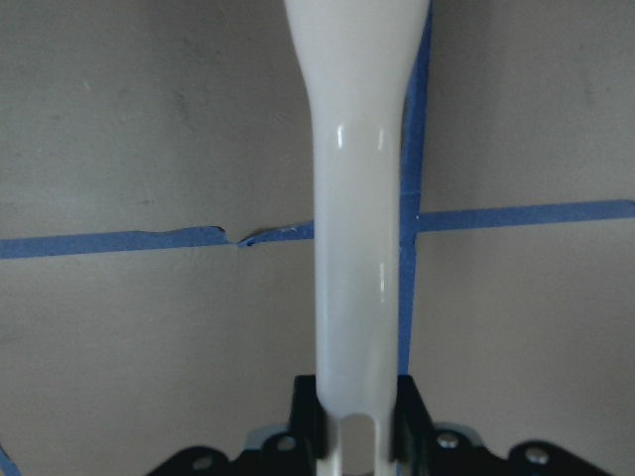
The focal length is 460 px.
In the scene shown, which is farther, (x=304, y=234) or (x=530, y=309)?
(x=530, y=309)

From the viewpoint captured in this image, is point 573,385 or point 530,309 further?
point 573,385

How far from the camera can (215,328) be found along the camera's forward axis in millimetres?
234

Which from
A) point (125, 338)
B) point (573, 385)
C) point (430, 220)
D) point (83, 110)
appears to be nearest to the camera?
point (83, 110)

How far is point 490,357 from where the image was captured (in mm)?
252

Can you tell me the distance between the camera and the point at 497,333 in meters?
0.24

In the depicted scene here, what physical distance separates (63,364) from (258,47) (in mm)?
191

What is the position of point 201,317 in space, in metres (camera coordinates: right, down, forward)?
(-0.061, 0.042, 0.230)

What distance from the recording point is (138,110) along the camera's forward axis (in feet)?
0.59

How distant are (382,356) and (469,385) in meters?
0.15

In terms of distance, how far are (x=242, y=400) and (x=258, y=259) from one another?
95 millimetres

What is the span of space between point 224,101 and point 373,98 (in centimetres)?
7.5

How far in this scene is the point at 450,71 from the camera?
177 mm

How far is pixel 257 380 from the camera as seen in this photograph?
25.3 cm

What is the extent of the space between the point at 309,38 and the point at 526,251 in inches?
5.92

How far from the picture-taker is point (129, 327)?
0.23 m

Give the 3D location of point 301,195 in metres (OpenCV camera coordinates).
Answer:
(-0.010, -0.017, 0.201)

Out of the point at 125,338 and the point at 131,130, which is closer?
the point at 131,130

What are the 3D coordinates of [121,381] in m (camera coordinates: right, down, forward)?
(-0.109, 0.079, 0.248)

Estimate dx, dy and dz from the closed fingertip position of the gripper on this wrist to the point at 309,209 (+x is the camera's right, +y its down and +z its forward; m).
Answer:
(-0.017, -0.071, 0.044)

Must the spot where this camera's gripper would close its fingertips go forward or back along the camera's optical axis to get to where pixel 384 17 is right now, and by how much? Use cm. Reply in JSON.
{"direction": "back", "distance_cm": 3.6}

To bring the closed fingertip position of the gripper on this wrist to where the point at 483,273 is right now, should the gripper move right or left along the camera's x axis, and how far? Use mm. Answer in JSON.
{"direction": "right", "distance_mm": 68}

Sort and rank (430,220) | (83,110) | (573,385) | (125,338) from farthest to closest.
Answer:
1. (573,385)
2. (125,338)
3. (430,220)
4. (83,110)

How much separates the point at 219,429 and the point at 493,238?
189mm

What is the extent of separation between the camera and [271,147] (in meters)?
0.19

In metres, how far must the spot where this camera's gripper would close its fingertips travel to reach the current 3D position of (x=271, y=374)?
0.10

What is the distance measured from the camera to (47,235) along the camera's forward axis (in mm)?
204
